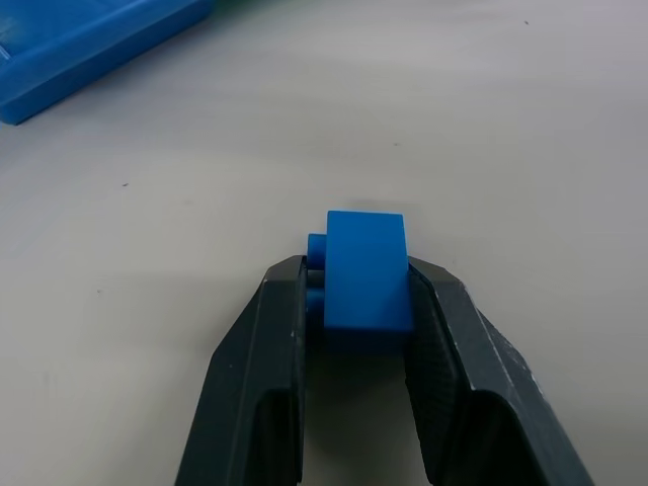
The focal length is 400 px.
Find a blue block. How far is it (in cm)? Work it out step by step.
Location: (367, 271)
Opposite edges: (368, 213), (368, 352)
Span in the image = 352 - 213 = 139 px
Actual span ≈ 3.1 cm
Depth = focal length · actual span / span in the image = 400 · 3.1 / 139 = 8.9 cm
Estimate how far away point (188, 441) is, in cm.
5.3
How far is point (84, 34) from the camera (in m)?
0.124
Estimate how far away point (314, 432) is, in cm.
8.4
